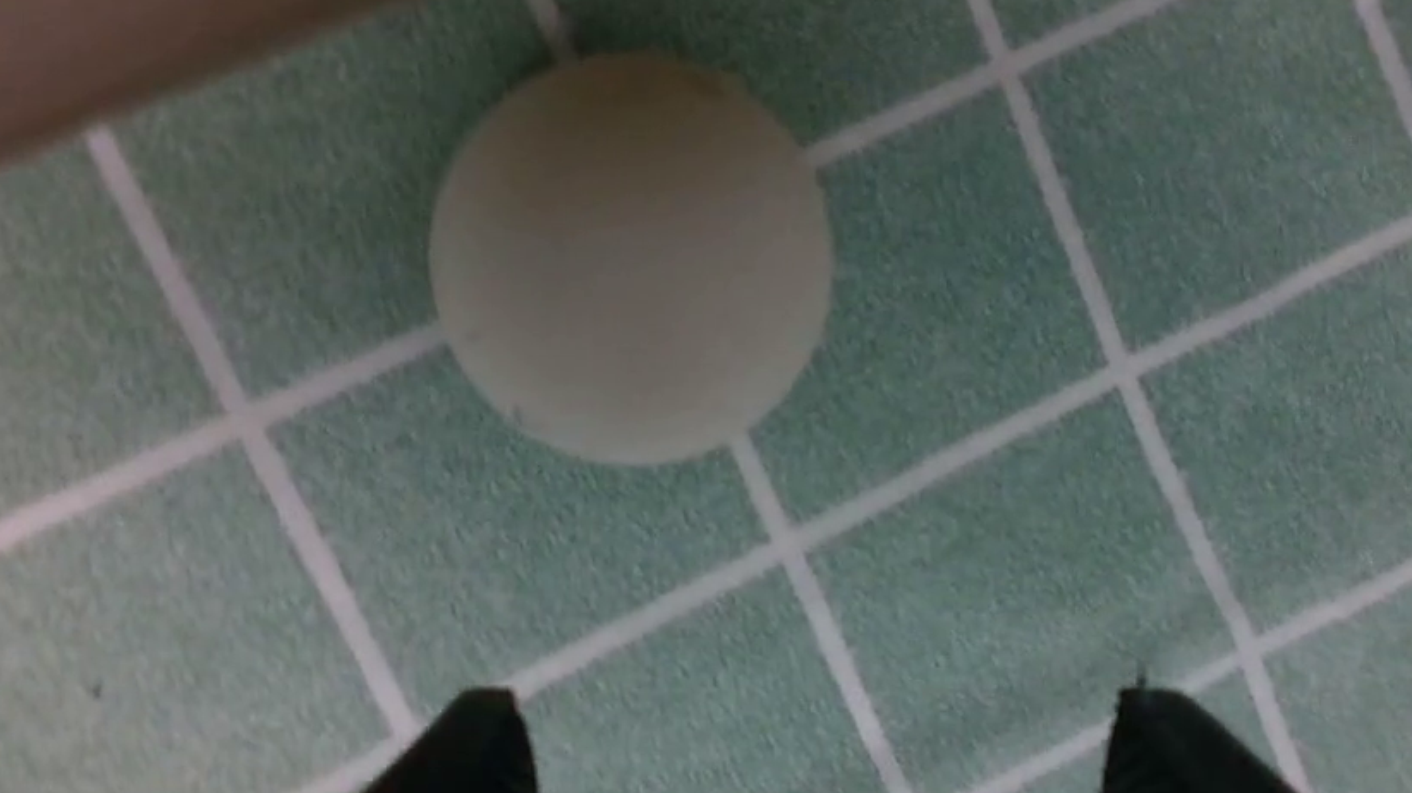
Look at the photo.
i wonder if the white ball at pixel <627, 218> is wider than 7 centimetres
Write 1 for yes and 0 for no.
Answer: 0
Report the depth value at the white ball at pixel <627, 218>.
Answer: approximately 5.5 inches
